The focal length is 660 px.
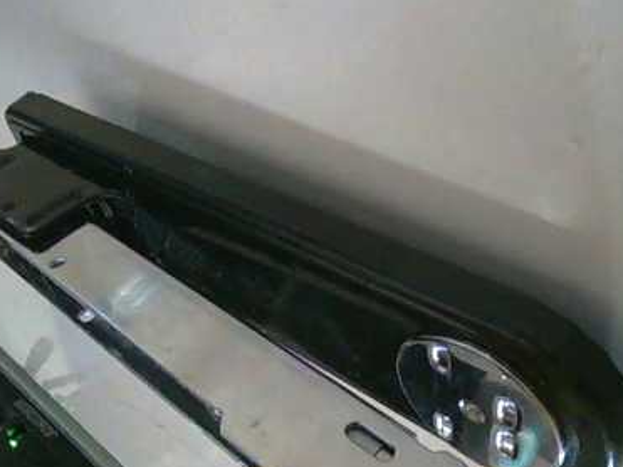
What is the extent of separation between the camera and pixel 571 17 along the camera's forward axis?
7.7 cm

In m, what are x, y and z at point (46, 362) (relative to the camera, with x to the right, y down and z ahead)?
(-0.126, 0.062, 0.325)

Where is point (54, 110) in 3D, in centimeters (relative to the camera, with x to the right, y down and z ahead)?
(-6.2, -3.0, 16.8)

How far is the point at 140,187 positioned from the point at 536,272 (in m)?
0.086

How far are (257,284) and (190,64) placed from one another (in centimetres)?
4.9

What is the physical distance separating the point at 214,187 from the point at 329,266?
0.033m

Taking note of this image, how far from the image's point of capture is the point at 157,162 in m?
0.140

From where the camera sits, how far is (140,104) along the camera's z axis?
163 mm

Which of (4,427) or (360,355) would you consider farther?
(4,427)

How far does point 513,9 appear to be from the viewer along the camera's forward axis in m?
0.082

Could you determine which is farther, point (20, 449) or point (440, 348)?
point (20, 449)

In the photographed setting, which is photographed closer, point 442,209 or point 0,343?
point 442,209

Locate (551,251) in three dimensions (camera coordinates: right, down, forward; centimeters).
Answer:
(3.4, 0.2, 9.1)

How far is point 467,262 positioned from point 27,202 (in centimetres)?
10.0

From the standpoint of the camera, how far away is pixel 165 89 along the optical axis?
5.96 inches

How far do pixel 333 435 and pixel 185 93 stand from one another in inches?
3.34

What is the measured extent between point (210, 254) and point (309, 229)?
2.9 centimetres

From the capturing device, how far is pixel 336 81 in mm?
111

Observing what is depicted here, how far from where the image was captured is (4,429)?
38.3cm

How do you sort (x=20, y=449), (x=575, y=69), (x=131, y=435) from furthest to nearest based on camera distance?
(x=20, y=449) → (x=131, y=435) → (x=575, y=69)

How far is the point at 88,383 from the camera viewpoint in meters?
0.286

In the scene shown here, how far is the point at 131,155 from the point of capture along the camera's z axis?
0.473 ft

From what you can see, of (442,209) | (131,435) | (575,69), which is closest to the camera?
(575,69)
